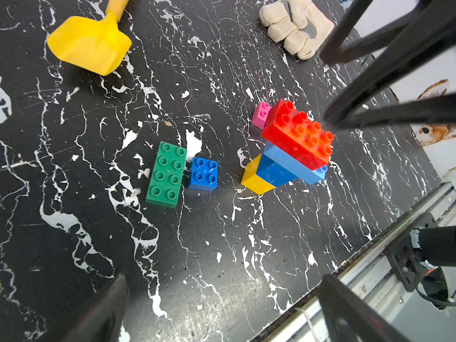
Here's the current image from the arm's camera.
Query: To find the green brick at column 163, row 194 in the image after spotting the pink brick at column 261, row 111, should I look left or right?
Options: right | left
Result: left
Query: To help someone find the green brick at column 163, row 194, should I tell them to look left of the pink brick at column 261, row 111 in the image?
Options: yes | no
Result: yes
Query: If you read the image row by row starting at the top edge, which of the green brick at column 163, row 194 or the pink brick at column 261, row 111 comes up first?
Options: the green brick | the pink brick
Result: the pink brick
